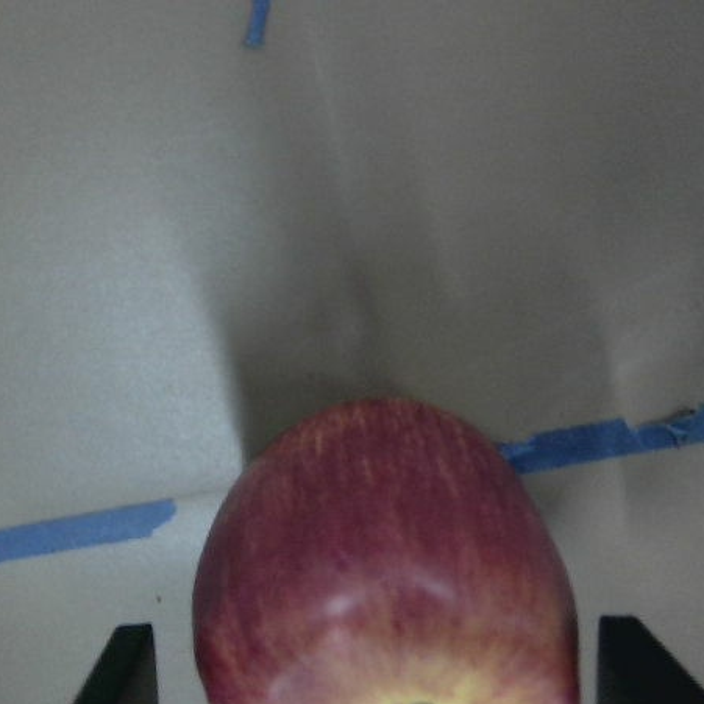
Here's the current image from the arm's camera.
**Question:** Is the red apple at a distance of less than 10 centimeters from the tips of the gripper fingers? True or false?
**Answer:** True

